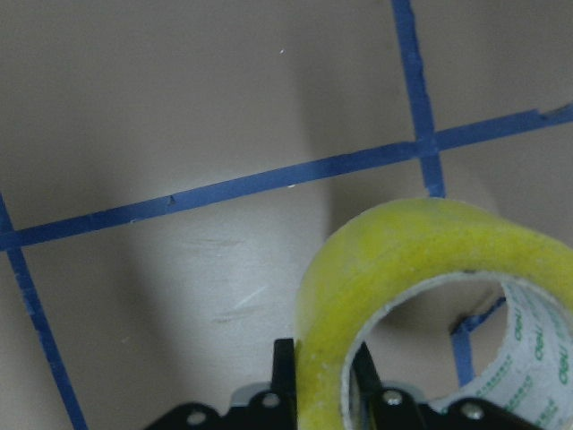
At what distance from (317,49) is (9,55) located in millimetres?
159

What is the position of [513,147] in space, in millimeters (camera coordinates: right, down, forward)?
(110, -34, 202)

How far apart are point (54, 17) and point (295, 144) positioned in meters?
0.137

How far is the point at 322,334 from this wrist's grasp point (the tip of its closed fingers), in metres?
0.040

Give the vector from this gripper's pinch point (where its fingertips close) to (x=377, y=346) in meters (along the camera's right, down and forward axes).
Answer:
(0.037, 0.014, 0.069)

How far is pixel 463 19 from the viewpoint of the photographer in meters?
0.192

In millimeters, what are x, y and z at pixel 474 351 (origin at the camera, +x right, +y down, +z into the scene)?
(101, 74, 226)

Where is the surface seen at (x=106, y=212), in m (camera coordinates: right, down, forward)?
(-0.099, -0.002, 0.227)

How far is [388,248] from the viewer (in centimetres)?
12.5

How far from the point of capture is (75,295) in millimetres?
240

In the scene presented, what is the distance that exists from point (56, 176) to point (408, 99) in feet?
0.620

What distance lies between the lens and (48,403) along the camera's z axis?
0.258 m

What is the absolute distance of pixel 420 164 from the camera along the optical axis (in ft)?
0.680

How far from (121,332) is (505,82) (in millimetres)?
244

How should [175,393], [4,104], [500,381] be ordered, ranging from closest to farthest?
[500,381], [4,104], [175,393]

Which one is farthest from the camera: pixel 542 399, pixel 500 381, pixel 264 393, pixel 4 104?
pixel 4 104

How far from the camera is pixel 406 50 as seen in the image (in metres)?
0.197

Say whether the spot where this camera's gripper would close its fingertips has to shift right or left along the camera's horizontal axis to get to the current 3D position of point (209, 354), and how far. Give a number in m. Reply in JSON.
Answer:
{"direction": "left", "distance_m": 0.058}

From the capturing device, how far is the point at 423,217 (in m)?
0.147

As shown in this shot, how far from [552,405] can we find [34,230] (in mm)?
258

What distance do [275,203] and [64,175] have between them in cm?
11.6

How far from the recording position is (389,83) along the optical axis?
0.658 feet

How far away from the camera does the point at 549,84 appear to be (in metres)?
0.195

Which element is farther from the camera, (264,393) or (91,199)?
(91,199)

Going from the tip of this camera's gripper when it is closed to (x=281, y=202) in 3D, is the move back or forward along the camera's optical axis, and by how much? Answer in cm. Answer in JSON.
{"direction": "forward", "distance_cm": 5.7}

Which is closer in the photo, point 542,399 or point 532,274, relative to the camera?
point 532,274

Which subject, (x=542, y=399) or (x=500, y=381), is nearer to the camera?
(x=542, y=399)
